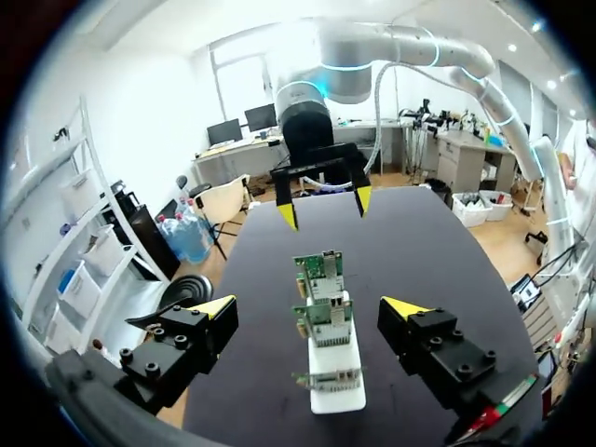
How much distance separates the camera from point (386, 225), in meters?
approx. 0.511 m
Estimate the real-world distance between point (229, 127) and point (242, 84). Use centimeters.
approx. 74.9 cm
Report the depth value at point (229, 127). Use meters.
approx. 2.608 m
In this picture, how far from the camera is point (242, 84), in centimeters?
approx. 234.1 cm
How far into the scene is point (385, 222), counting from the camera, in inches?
approx. 20.7 in
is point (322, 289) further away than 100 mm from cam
yes
